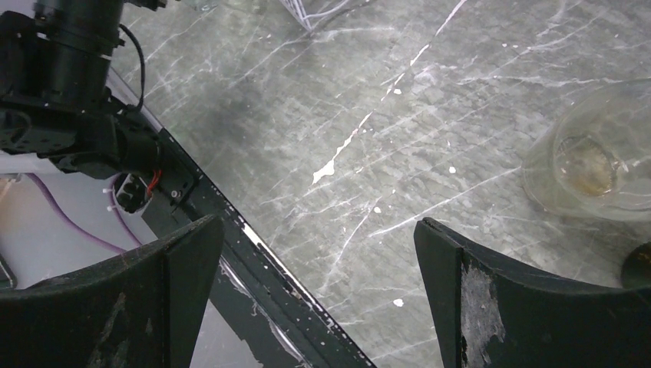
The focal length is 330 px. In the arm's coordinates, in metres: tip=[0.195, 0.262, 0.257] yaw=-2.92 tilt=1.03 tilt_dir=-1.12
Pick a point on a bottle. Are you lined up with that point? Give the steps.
Bottle: at (586, 165)
Where the gripper would land if lowered vertically: (405, 222)
Gap right in the picture ≈ 0.167 m
Gap up in the picture ≈ 0.050 m
Picture right, in the arm's axes = (cos(yaw), sin(yaw)) = (cos(-2.92), sin(-2.92)) = (-0.976, -0.220)
Picture up, in the arm's axes = (-sin(yaw), cos(yaw)) = (0.220, -0.976)
Move = gap right × picture right + gap up × picture up = 0.167 × (-0.976, -0.220) + 0.050 × (0.220, -0.976) = (-0.152, -0.086) m
New position = tip + move = (0.195, 0.262) + (-0.152, -0.086) = (0.043, 0.176) m
Distance to move = √((-0.152)² + (-0.086)²) = 0.175 m
Lined up (within 0.02 m)? 0.175 ≥ 0.02, so no
